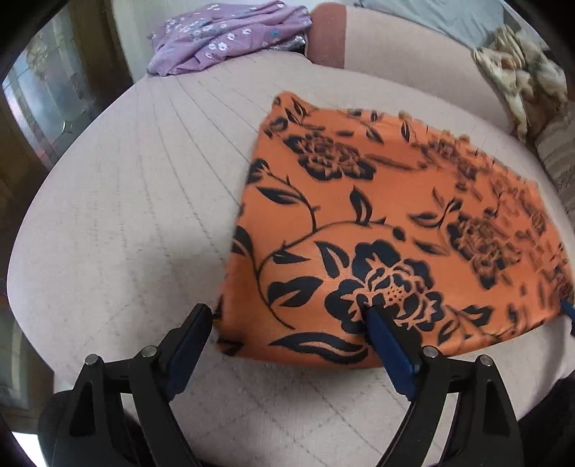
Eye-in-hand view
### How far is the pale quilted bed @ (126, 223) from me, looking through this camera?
Around 17.1 cm.

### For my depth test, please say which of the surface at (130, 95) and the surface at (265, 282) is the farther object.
The surface at (130, 95).

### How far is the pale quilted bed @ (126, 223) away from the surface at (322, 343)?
Around 19.9 cm.

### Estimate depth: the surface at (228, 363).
Around 12.4 cm.

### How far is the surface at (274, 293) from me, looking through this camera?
Around 12.6 cm.

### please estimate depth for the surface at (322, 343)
Around 11.3 cm.

